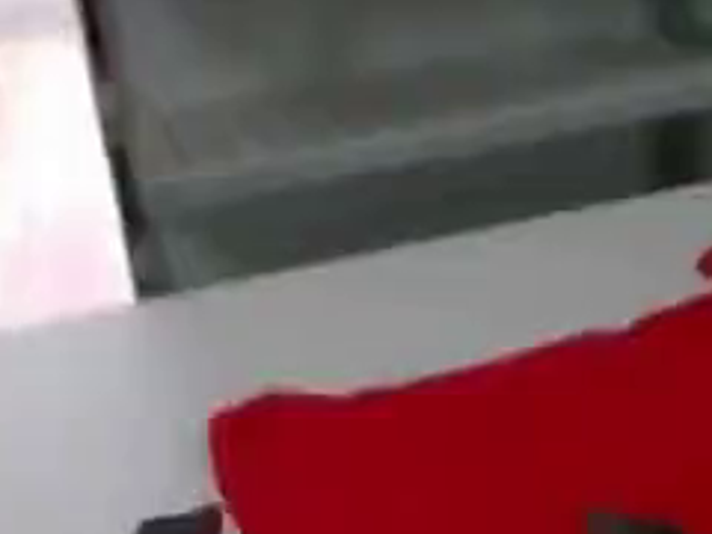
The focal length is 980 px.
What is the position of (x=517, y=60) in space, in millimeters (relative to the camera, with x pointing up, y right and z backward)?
(319, 251, -1529)

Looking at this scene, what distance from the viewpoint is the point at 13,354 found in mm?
599

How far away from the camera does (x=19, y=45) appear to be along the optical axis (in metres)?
1.589

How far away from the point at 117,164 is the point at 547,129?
555 mm

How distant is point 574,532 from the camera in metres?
0.377

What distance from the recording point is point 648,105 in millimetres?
1296

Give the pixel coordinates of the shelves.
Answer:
(585, 57)

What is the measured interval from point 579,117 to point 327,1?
1.529ft

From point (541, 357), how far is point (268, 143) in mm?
812

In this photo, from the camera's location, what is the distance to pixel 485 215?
1661 mm

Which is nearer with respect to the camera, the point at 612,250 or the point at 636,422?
the point at 636,422

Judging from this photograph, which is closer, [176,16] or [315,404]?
[315,404]

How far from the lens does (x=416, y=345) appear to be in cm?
54.7

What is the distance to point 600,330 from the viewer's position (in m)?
0.528

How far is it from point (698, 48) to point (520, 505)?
1285mm

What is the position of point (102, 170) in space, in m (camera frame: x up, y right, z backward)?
(0.165, -0.434, -1.680)

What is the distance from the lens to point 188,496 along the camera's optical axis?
43.1cm
